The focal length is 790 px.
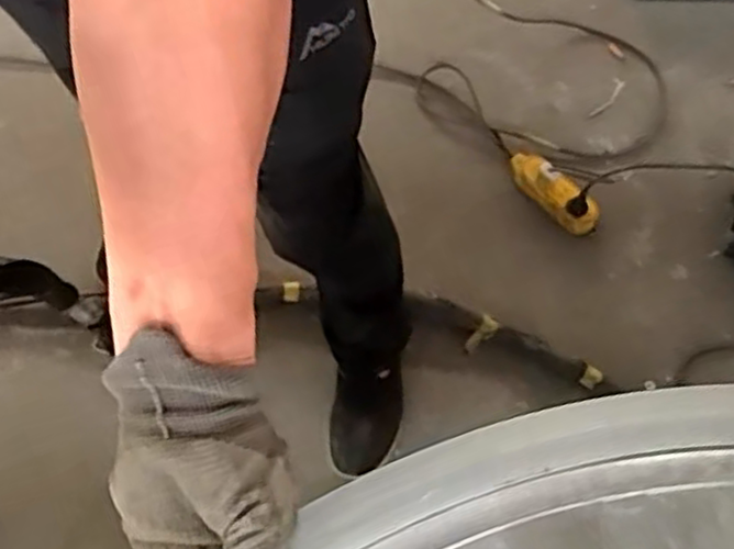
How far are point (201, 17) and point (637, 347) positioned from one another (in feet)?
3.399

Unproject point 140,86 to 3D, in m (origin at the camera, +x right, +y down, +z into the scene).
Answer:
(-0.094, -0.078, 0.326)

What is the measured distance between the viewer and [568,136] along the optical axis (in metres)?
1.371

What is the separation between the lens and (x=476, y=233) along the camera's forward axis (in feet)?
4.335

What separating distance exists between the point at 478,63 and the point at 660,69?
350 millimetres

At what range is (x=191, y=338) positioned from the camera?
35.8cm

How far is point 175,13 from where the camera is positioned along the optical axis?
0.312 metres

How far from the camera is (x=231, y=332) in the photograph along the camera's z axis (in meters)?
0.364

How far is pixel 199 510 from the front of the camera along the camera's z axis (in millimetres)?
362

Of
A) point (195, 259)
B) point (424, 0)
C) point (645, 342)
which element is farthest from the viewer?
point (424, 0)

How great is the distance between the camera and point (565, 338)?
4.091 feet

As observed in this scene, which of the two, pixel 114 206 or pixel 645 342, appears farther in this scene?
pixel 645 342

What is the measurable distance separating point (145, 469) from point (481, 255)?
3.256ft

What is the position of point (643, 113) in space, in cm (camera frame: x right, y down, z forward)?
(49.0, -28.5, 139.2)

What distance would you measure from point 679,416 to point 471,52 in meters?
1.080

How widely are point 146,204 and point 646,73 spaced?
129.2 cm

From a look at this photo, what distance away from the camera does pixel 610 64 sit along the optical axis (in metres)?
1.448

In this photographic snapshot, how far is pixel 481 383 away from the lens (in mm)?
1165

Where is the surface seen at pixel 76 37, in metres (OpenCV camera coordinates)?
(-0.126, -0.103, 0.342)

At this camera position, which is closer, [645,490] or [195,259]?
[195,259]

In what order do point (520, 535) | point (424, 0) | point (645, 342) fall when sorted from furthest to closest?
point (424, 0), point (645, 342), point (520, 535)

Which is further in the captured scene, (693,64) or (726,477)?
(693,64)
